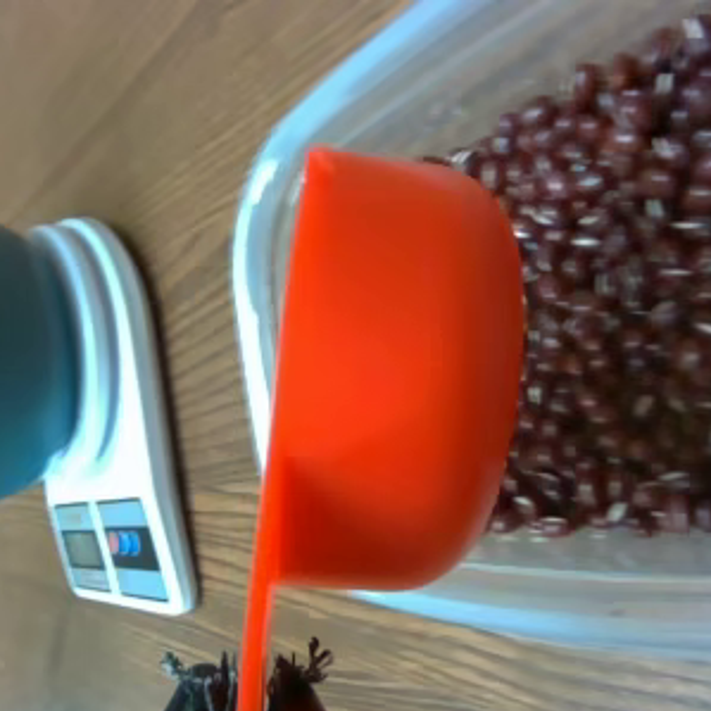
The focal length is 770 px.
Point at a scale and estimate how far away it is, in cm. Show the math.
Location: (110, 479)
Opposite edges: (68, 219), (131, 607)
Span in the image = sqrt((131 - 68)^2 + (607 - 219)^2) = 393 px
True span: about 21.2 cm
Distance from the camera = focal length * true span / span in the image = 770 * 21.2 / 393 = 41.5 cm
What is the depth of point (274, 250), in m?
0.194
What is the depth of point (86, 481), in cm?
44.0
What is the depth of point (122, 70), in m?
0.407
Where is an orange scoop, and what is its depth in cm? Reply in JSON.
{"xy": [400, 345], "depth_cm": 9.1}
